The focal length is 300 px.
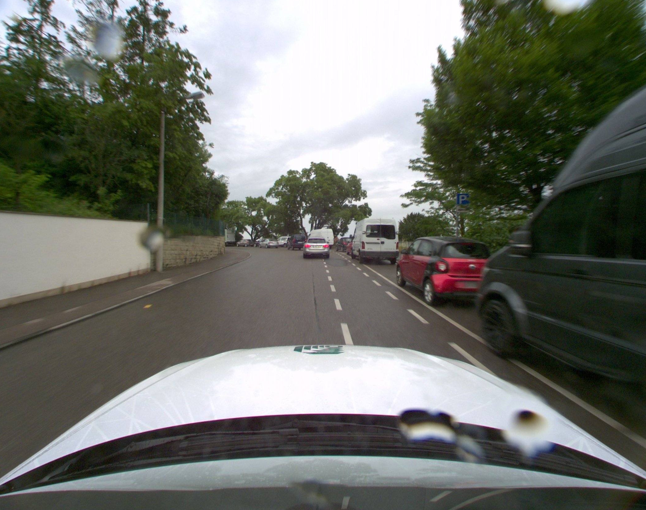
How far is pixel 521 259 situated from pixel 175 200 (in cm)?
1993

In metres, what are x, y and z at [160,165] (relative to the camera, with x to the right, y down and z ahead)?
(-7.71, -4.17, 13.63)

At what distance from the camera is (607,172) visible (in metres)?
2.69

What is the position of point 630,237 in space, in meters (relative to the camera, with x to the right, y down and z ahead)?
(2.46, -0.15, 2.48)

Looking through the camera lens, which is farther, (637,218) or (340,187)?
(340,187)

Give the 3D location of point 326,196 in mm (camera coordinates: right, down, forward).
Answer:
(321, -8360, 42709)

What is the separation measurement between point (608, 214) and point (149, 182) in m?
14.6

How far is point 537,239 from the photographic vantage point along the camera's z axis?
141 inches

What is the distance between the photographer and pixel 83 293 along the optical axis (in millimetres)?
8703

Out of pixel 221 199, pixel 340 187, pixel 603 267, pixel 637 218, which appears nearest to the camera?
pixel 637 218

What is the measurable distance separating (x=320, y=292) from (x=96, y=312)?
511 centimetres

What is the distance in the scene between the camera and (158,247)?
13.6 meters

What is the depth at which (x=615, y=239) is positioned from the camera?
263 cm

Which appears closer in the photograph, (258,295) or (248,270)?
(258,295)

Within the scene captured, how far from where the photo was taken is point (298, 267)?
14558 mm

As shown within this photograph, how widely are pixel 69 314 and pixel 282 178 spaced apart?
147 feet

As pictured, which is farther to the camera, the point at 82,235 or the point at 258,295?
the point at 82,235

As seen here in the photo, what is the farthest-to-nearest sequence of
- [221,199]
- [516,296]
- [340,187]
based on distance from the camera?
[340,187]
[221,199]
[516,296]

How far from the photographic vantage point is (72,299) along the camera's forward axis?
7750mm

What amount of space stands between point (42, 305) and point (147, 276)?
4.80 m

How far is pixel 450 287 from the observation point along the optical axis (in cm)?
661

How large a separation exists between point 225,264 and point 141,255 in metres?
4.73

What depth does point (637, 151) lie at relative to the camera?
8.09 ft
